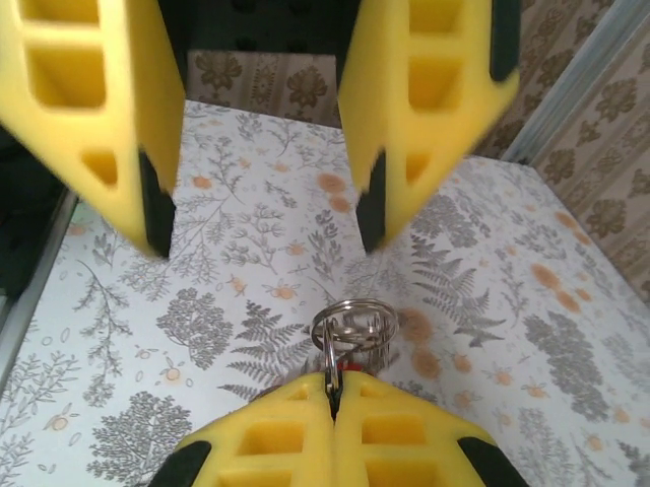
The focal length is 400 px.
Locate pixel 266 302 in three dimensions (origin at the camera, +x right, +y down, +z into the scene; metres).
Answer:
(-0.056, 0.054, 0.359)

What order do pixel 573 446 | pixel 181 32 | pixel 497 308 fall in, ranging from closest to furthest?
1. pixel 181 32
2. pixel 573 446
3. pixel 497 308

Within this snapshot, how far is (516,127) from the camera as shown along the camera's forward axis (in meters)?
0.78

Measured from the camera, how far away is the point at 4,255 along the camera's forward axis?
30.7 cm

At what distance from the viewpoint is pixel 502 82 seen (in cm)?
7.2

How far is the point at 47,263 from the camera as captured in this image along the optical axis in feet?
1.05

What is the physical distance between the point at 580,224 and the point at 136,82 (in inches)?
30.91

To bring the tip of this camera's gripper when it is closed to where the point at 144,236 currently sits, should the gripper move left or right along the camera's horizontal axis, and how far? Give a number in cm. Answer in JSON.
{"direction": "left", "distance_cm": 3.2}

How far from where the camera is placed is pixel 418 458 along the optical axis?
0.06 m

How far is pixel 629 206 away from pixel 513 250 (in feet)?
0.81

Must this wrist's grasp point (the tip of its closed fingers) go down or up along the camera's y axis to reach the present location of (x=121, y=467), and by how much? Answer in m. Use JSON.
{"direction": "down", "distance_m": 0.103}

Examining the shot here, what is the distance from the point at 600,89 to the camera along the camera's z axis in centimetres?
67.9

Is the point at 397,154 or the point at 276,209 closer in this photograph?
the point at 397,154

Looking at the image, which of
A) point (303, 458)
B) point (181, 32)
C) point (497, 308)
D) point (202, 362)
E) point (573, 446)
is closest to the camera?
point (303, 458)

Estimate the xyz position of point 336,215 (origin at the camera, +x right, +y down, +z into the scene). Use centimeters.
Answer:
(1.0, -3.3, 47.6)

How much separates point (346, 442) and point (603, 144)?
0.79m

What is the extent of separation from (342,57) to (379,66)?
0.151 feet

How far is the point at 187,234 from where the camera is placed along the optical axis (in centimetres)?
38.7

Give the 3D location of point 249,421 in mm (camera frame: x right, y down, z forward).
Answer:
(-14, 32, 71)

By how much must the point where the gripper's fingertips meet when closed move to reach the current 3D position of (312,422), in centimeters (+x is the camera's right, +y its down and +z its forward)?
(-0.4, -0.4, -2.4)

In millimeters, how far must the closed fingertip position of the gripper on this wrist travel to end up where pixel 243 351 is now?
243

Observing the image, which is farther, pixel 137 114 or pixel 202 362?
pixel 202 362

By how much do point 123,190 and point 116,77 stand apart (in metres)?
0.02

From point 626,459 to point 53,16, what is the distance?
0.49 meters

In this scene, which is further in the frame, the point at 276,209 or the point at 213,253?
the point at 276,209

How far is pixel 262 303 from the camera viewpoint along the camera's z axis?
35.7cm

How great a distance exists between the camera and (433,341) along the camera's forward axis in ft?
1.27
